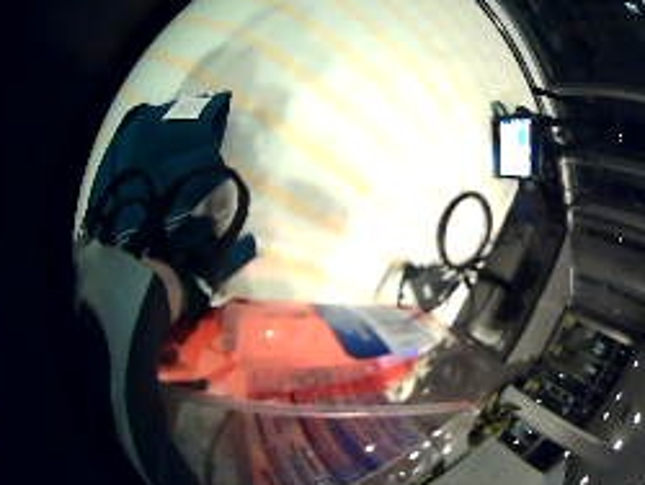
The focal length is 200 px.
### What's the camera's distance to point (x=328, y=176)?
roughly 24.4 centimetres

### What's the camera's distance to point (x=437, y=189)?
roughly 27.9 centimetres

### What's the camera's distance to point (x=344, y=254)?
roughly 27.6 centimetres

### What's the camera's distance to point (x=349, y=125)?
roughly 22.9 centimetres

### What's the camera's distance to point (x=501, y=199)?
roughly 31.8 centimetres

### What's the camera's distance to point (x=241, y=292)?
roughly 25.7 centimetres

